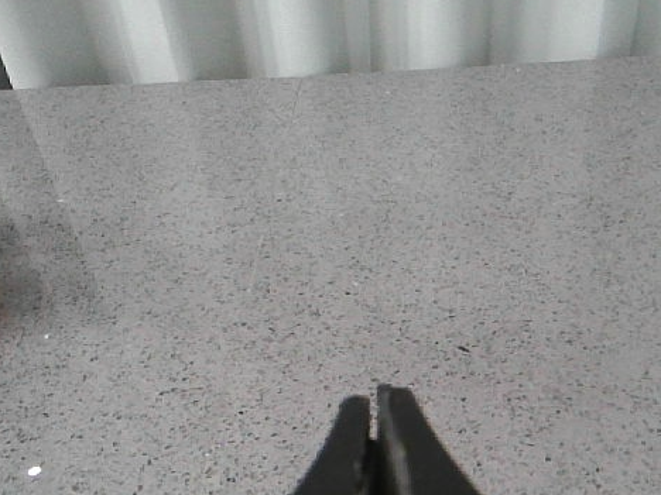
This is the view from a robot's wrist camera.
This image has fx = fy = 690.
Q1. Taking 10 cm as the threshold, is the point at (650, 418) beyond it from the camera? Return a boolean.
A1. True

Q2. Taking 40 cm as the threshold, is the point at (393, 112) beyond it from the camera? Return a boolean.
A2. True

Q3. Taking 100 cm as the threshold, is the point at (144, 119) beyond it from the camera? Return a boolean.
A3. False

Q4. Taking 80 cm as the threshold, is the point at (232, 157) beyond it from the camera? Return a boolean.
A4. False

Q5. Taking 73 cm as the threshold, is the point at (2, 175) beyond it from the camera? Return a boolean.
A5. False

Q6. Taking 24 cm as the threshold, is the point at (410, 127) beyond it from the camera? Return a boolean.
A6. True

